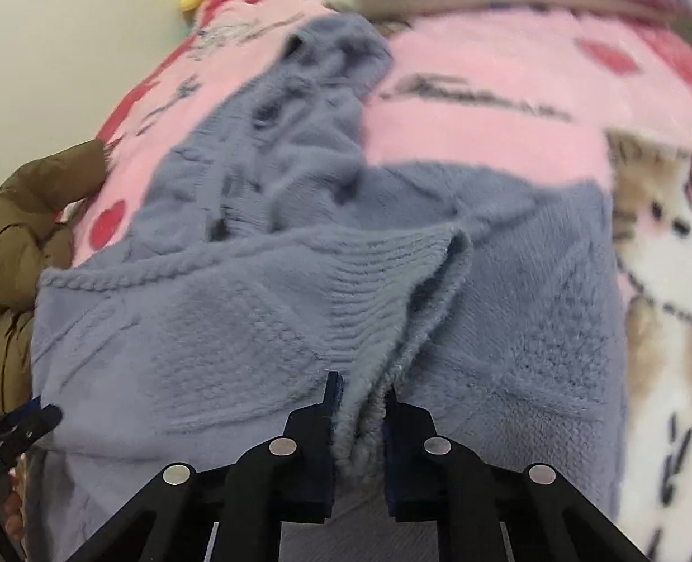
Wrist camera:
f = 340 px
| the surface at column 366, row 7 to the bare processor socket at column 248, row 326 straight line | no bare processor socket visible |
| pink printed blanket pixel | column 526, row 130 |
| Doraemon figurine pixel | no Doraemon figurine in view |
